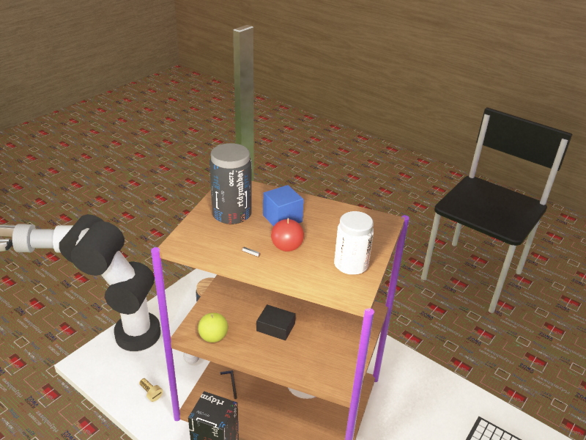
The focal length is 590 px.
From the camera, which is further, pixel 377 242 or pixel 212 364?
pixel 212 364

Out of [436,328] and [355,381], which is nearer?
[355,381]

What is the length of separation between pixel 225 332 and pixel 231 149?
1.261 feet

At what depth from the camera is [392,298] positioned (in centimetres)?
132.8

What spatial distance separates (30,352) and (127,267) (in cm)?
148.7

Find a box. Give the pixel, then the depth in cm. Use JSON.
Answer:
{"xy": [275, 322], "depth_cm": 124.8}

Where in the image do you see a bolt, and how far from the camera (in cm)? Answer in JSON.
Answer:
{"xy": [151, 390], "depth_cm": 141.0}

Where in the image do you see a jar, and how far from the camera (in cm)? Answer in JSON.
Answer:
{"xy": [354, 243], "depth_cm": 100.5}

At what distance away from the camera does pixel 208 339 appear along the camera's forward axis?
3.976 ft

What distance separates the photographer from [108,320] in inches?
110.64

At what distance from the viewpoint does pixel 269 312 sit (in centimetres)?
127.0

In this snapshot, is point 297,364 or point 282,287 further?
point 297,364

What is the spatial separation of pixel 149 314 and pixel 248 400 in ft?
1.277

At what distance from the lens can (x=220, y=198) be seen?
1123mm

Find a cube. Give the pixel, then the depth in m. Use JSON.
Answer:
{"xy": [283, 205], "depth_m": 1.122}

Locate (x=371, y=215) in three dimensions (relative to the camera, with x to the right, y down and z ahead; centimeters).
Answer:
(16.2, -1.0, 120.6)

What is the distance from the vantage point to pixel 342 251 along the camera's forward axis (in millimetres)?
1026

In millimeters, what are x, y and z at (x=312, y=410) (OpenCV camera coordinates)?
(46, 455, 1406)

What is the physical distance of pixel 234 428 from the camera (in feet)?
3.981

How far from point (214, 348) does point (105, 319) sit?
1762 mm

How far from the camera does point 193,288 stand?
1.754 m
